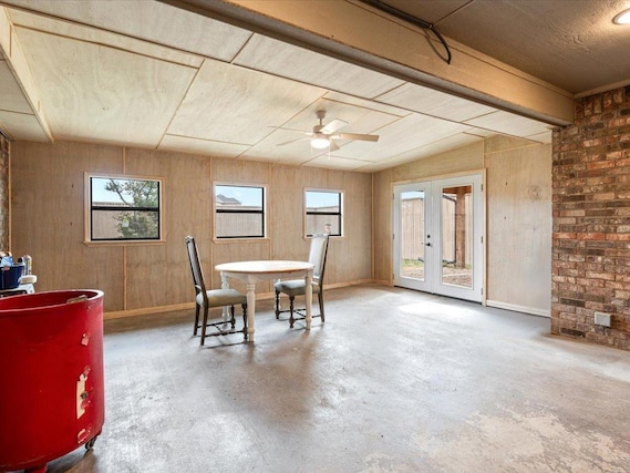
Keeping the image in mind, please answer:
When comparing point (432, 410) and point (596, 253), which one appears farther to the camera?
point (596, 253)

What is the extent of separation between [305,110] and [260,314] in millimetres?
2748

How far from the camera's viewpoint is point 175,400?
2356mm

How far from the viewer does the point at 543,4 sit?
7.01 ft

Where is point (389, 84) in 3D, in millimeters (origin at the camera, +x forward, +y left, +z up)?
(2675, -574, 1183)

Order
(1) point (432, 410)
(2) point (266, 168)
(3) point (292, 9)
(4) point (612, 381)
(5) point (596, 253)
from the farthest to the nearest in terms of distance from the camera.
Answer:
(2) point (266, 168)
(5) point (596, 253)
(4) point (612, 381)
(1) point (432, 410)
(3) point (292, 9)

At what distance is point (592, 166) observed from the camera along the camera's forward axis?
3.56 m

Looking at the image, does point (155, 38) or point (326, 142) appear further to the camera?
point (326, 142)

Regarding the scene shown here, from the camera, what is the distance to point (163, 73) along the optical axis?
106 inches

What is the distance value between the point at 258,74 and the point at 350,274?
4818mm

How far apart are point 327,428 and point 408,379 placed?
37.4 inches

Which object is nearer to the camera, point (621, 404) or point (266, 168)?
point (621, 404)

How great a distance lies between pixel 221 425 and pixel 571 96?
4.43 meters

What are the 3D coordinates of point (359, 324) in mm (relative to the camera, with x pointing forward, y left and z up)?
(4260, -545, -1089)

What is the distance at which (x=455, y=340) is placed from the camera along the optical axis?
12.0 ft

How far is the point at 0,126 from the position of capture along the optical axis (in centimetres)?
338

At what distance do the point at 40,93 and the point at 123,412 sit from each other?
276cm

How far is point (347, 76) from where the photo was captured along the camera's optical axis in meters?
2.52

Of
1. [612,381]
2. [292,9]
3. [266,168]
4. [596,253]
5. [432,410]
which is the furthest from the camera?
[266,168]

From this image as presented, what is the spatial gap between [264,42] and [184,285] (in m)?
3.90

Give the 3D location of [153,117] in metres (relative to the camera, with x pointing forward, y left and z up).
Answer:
(3.56, 1.74, 1.27)

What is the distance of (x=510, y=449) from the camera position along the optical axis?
6.21ft

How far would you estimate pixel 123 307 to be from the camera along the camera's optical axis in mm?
4545
